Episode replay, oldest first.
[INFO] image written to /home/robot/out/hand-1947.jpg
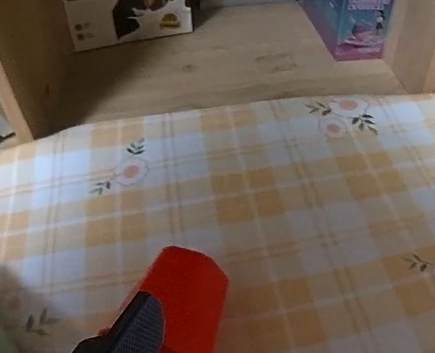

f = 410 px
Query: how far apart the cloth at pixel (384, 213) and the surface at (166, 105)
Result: 0.259 metres.
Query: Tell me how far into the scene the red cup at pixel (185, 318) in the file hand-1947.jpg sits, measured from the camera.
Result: 0.201 metres.
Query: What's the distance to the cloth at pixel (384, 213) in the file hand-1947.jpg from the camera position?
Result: 0.295 metres.
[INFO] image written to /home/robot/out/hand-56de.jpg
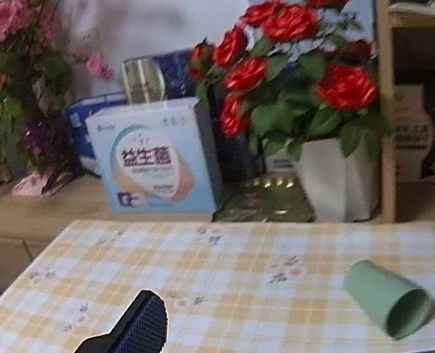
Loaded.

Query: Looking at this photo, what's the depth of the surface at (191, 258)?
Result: 0.694 metres.
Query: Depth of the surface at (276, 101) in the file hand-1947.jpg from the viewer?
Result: 0.395 metres.
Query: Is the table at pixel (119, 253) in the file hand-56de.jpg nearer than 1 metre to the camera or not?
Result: Yep.
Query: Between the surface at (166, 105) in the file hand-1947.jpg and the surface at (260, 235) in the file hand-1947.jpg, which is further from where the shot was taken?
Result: The surface at (166, 105) in the file hand-1947.jpg.
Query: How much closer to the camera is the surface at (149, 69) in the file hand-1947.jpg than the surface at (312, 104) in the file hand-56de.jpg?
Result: 0.084 metres.
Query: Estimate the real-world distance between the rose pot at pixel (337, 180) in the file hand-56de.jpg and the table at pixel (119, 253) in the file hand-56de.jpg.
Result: 0.423 metres.
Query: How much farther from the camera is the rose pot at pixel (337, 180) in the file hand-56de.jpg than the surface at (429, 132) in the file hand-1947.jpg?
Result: 0.321 metres.
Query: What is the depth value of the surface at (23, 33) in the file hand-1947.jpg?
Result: 0.362 metres.
